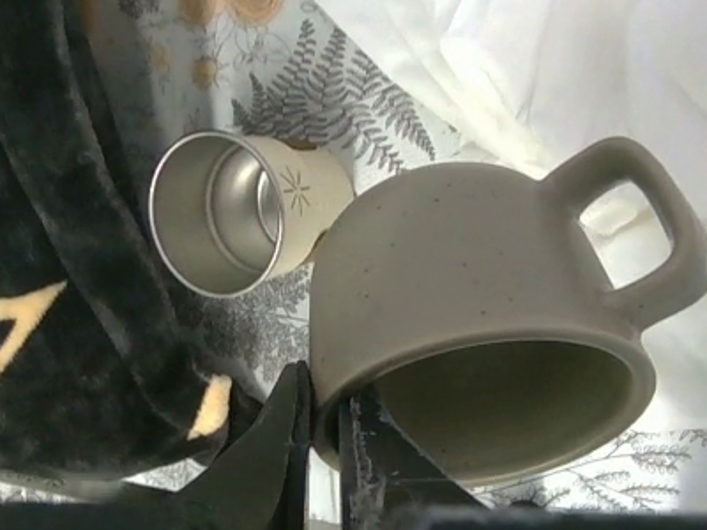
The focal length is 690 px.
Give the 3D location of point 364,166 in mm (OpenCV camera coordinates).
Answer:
(6, -52, 370)

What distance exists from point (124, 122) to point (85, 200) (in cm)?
13.6

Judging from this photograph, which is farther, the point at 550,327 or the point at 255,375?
the point at 255,375

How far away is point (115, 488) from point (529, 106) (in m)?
0.310

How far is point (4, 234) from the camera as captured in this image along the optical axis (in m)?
0.309

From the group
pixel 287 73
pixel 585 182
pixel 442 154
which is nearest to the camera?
pixel 585 182

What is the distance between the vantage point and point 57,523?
0.108 ft

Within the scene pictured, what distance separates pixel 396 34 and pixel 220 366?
231 millimetres

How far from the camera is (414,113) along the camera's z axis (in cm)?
35.3

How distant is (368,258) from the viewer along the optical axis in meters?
0.128

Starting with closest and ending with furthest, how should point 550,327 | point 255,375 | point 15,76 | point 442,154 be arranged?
1. point 550,327
2. point 15,76
3. point 442,154
4. point 255,375

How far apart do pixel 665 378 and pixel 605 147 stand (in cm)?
20.3

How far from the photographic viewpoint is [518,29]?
263mm

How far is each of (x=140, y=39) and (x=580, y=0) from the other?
27.7 cm

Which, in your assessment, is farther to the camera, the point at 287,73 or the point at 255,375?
the point at 255,375

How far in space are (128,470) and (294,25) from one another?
0.260 metres

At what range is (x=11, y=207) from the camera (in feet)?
1.008

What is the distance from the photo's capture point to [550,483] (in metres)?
0.353

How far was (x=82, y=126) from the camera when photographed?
0.993 ft

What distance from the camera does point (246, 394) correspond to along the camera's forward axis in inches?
16.61

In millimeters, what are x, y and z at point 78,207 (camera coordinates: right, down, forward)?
(-129, -27, 321)

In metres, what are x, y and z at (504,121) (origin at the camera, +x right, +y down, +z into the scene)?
(0.061, -0.058, 0.283)

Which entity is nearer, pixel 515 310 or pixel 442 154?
pixel 515 310
